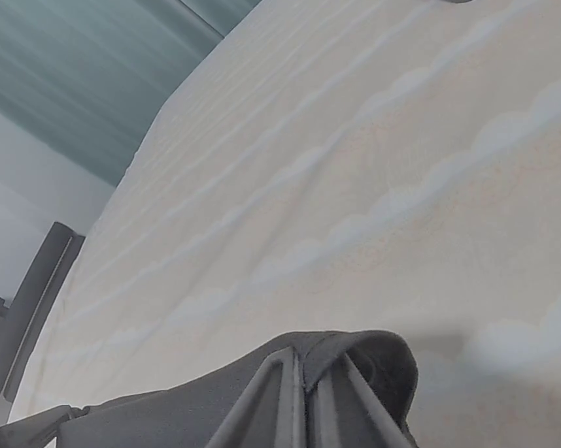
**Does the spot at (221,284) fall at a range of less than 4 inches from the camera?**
nope

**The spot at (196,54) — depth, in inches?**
roughly 59.2 inches

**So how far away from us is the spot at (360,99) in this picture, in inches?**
roughly 8.4 inches

